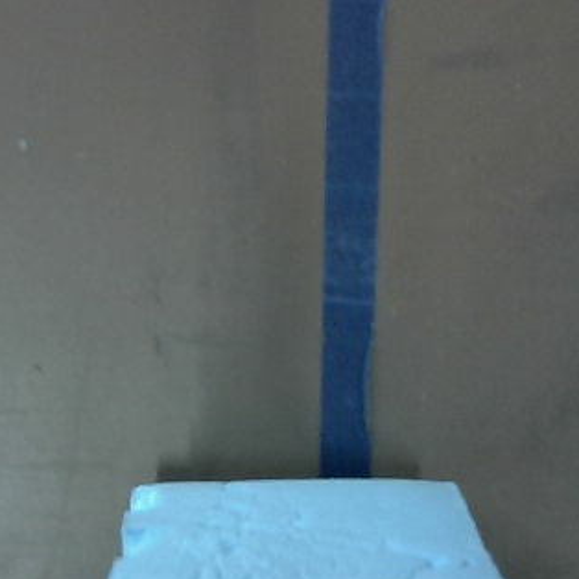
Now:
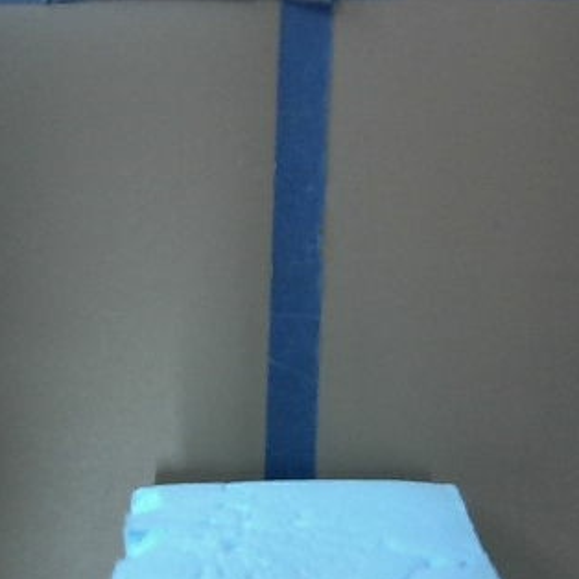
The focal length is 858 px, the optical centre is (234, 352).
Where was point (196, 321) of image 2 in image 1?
out of view
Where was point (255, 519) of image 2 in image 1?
moved
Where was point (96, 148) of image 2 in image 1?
out of view
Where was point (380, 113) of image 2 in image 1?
out of view
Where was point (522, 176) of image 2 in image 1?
out of view
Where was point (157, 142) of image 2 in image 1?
out of view
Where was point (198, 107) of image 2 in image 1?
out of view
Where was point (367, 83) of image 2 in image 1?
out of view
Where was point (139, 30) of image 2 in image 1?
out of view
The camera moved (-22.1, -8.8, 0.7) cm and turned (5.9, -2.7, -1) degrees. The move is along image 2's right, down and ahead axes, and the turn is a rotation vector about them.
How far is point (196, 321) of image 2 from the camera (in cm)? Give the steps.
In image 1: out of view, so can't triangulate
Depth ~ 16.8 cm
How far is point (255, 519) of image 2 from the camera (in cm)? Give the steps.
In image 1: it moved, so can't triangulate
Depth ~ 14.2 cm
